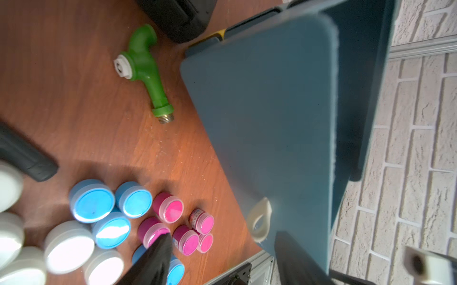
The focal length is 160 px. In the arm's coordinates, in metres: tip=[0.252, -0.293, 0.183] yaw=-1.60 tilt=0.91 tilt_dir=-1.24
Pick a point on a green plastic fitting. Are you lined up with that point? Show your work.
Green plastic fitting: at (146, 71)
Going straight down, the gripper lands at: (122, 173)
Error right in the picture ≈ 0.029 m
Error up in the picture ≈ 0.114 m
Picture right, in the arm's axes = (cos(yaw), sin(yaw)) = (cos(-1.60), sin(-1.60)) = (-0.029, -1.000)
Picture up, in the arm's axes = (-sin(yaw), cos(yaw)) = (1.000, -0.029)
Move = error right · picture right + error up · picture up = 0.029 · (-0.029, -1.000) + 0.114 · (1.000, -0.029) = (0.113, -0.032) m
Goal = tip + move = (0.252, -0.293) + (0.113, -0.032) = (0.365, -0.325) m
Distance to move = √(0.113² + (-0.032)²) = 0.117 m
Lined up (within 0.02 m)? 0.117 ≥ 0.02, so no
